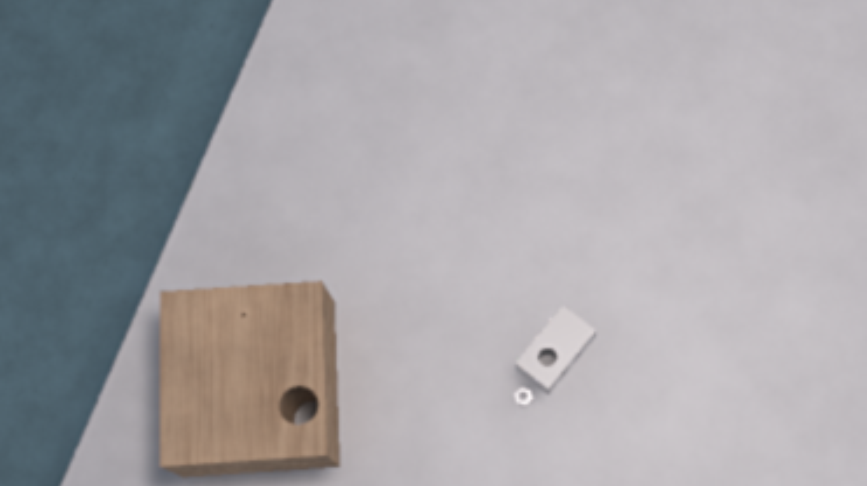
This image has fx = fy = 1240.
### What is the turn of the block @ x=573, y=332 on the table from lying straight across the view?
50 degrees

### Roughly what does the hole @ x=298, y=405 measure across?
31 mm

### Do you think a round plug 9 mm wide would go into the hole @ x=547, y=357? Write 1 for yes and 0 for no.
1

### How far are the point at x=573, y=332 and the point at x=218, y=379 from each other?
289 mm

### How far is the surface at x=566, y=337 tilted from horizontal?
1 degree

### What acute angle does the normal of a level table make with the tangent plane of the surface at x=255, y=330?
89 degrees

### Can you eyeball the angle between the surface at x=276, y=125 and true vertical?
90 degrees

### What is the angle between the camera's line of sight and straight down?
19 degrees

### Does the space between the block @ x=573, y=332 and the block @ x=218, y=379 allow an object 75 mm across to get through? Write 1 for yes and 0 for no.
1

